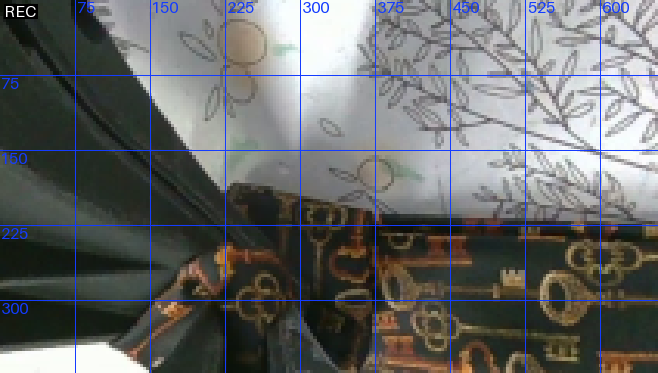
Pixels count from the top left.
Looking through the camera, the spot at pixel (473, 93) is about 15.1cm away.
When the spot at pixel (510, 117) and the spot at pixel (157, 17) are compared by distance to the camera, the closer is the spot at pixel (510, 117).
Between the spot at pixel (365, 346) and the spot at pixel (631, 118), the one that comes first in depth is the spot at pixel (631, 118).
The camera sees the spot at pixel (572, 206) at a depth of 15.0cm.
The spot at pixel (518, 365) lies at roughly 15.1cm from the camera.
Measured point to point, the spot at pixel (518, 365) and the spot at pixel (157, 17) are 11.5cm apart.
